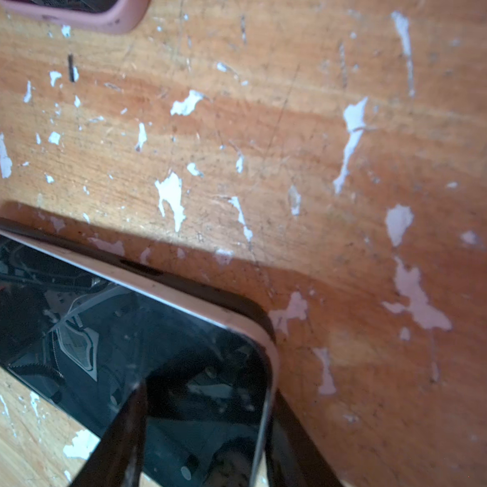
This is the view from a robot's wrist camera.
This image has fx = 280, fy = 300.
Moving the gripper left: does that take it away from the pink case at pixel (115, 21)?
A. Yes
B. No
B. No
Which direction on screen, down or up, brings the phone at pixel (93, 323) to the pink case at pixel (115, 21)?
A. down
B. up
B. up
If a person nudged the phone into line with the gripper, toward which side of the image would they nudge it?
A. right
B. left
A. right
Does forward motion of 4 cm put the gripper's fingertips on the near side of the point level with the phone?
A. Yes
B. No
B. No
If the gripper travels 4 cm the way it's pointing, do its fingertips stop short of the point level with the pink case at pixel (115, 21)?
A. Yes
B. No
A. Yes
